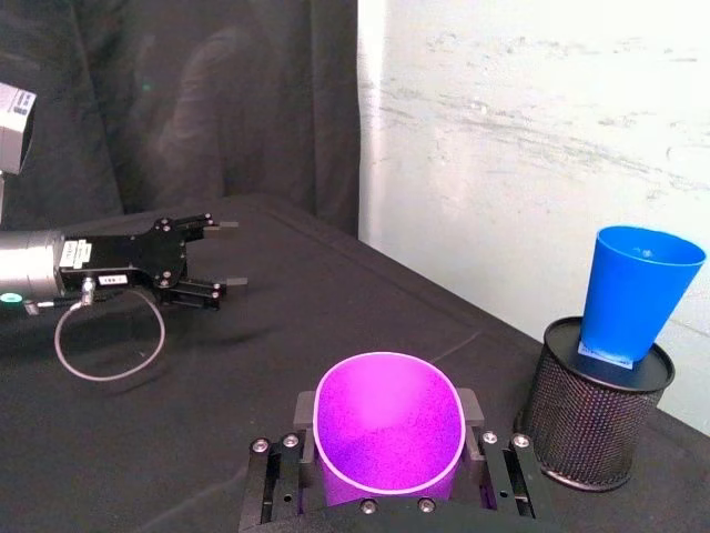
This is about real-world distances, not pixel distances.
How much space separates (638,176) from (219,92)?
0.686 m

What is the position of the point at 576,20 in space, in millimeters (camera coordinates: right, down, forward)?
(310, -345, 604)

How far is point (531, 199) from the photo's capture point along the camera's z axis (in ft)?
2.408

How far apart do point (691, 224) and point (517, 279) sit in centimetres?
29.1

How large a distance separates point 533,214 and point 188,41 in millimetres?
650

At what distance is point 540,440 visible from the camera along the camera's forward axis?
32.8 centimetres

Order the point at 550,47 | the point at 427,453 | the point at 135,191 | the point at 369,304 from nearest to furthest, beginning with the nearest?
the point at 427,453 < the point at 369,304 < the point at 550,47 < the point at 135,191

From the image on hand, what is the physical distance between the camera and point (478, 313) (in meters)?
0.522

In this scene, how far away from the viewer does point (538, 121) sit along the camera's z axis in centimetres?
68.7

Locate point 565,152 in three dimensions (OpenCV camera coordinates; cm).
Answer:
(32.3, -17.6, 66.5)

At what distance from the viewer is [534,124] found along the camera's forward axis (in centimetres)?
69.6

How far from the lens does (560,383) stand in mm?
301

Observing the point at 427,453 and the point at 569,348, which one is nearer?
the point at 427,453

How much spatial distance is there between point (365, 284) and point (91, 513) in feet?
1.225

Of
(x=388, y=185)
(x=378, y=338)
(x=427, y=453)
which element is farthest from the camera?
(x=388, y=185)

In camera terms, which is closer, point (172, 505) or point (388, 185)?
point (172, 505)

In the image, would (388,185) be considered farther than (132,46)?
Yes

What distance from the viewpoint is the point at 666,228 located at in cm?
57.8

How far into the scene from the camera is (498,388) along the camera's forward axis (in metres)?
0.410

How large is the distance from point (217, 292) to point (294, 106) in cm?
58.9

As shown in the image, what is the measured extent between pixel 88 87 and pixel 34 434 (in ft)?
1.811

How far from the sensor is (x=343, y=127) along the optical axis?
0.940 metres

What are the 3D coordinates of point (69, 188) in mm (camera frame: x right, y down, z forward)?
(-464, -129, 706)
